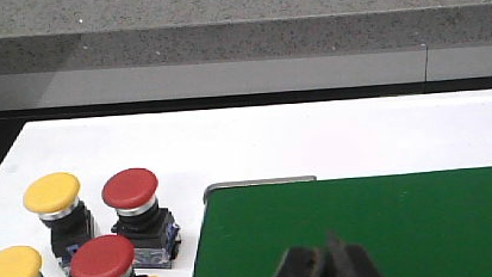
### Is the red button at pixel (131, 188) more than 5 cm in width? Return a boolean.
false

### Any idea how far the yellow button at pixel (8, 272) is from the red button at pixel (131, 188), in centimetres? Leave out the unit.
9.0

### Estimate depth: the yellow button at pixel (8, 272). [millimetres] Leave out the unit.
356

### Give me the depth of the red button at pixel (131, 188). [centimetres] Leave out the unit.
40.7

